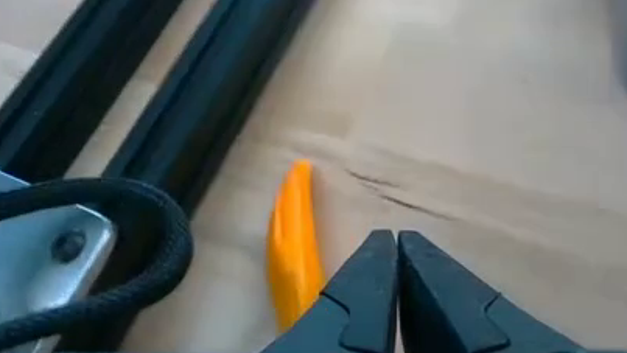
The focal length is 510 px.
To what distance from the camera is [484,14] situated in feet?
0.526

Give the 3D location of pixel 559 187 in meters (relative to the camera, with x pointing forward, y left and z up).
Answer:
(0.129, -0.065, -0.003)

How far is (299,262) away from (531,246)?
0.195 feet

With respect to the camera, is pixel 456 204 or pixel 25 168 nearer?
pixel 456 204

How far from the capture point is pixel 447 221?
0.440ft

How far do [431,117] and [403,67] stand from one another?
2.2 cm

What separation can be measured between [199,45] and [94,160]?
0.055 meters

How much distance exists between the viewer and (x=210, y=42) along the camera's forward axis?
0.163 metres

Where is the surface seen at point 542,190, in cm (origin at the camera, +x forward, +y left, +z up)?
(13.0, -6.1, -0.4)

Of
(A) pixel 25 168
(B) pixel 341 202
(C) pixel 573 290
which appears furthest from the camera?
(A) pixel 25 168

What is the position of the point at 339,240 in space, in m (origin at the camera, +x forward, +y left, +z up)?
(0.141, -0.008, -0.018)

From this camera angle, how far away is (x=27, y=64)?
211 mm

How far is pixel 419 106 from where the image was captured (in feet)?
0.499

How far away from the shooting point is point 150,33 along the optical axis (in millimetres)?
192

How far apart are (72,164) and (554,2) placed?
6.67 inches

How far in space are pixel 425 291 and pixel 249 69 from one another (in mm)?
109

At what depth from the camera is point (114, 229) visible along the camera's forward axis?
0.448 ft

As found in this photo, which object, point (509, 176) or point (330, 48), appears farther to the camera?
point (330, 48)

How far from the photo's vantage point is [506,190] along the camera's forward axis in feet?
0.436

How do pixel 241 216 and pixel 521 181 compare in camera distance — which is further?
pixel 241 216

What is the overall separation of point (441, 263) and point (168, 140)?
0.095 m

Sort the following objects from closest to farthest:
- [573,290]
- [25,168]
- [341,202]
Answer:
[573,290]
[341,202]
[25,168]

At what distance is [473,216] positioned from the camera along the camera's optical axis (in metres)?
0.132
